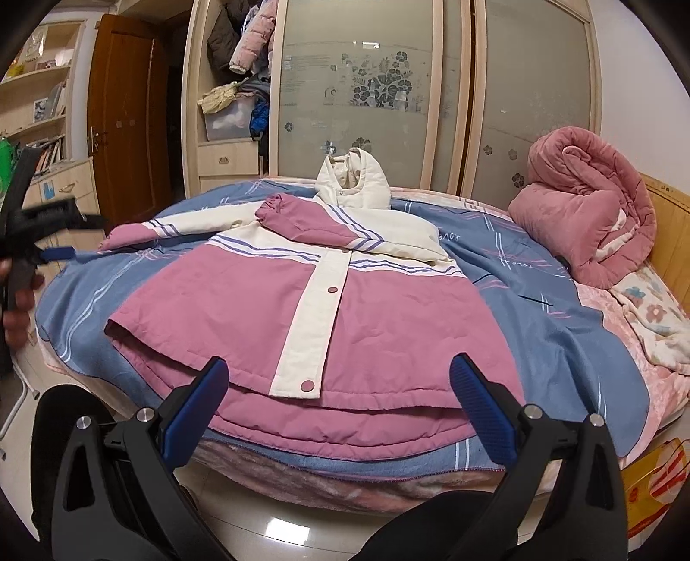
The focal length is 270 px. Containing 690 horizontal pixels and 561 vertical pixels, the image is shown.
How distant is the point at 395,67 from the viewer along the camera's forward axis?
937mm

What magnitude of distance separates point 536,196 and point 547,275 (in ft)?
1.49

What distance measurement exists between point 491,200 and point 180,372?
1.46m

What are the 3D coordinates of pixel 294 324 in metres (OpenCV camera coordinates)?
(-0.061, 0.056, 0.338)

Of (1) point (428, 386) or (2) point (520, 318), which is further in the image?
(2) point (520, 318)

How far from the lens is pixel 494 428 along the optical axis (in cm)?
6.7

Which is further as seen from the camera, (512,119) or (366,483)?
(512,119)

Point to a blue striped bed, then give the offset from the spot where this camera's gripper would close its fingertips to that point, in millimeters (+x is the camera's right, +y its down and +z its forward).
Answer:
(539, 302), offset (399, 7, 295)

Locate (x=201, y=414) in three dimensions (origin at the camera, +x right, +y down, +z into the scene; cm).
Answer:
(-5.2, 5.0, 8.0)

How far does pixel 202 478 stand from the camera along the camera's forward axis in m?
0.51

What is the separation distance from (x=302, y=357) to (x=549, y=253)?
0.86 meters

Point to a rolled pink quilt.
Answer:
(591, 225)

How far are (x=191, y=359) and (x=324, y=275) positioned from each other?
0.25 metres

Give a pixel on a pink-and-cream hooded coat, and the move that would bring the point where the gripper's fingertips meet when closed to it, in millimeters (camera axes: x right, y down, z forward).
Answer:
[345,311], offset (5, 4, 231)

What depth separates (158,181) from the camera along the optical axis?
1920 millimetres

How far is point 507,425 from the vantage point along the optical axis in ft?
0.20

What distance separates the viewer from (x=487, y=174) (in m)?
1.13

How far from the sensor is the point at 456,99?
98.5 cm

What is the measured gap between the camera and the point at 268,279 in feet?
1.34

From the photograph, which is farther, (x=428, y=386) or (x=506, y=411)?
(x=428, y=386)
